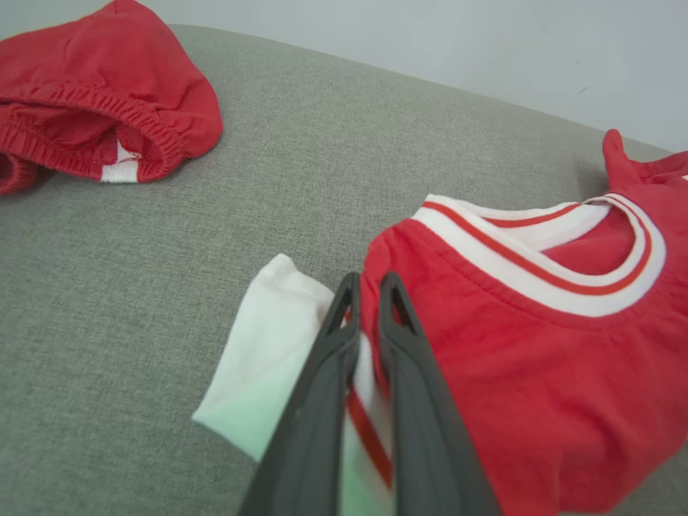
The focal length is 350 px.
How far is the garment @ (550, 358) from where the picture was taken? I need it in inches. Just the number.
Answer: 4.7
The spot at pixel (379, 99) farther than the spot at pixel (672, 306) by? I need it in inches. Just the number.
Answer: 6.2
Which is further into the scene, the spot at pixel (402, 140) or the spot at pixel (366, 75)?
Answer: spot at pixel (366, 75)
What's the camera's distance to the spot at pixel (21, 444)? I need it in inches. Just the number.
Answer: 4.9
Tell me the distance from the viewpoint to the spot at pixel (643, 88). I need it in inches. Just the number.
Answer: 18.7
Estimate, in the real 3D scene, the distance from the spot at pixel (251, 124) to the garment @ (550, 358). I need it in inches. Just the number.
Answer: 8.6
